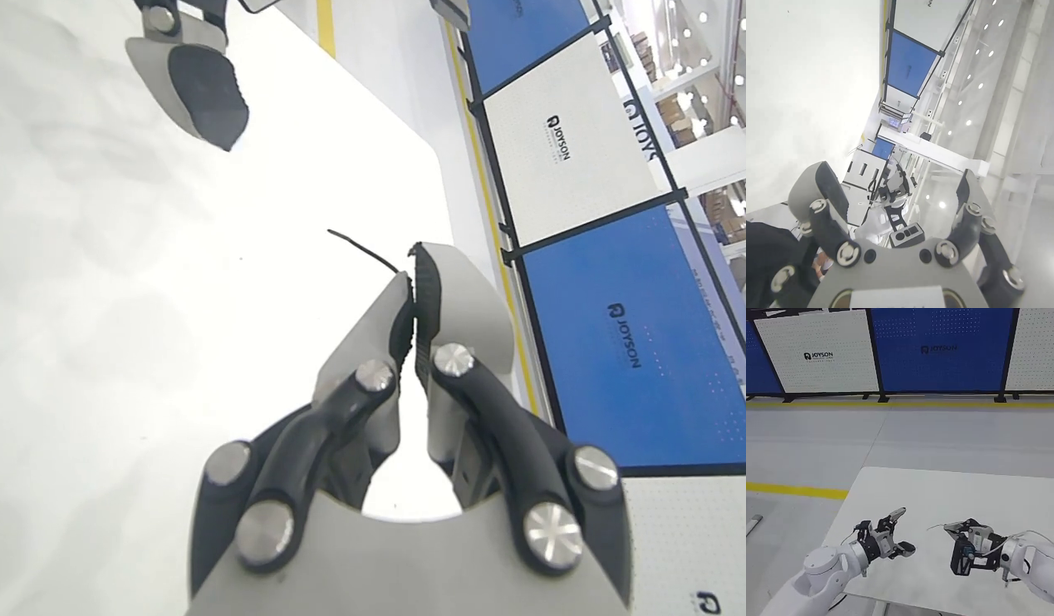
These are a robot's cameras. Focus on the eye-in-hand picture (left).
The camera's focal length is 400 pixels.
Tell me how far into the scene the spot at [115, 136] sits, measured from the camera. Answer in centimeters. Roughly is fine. 27
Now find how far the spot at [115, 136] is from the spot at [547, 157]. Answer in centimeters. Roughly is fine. 263
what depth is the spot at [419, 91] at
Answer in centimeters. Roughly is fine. 211
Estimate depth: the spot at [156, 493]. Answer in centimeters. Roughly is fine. 25
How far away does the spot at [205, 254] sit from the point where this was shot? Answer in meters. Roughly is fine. 0.30
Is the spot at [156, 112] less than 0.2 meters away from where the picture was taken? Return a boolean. False
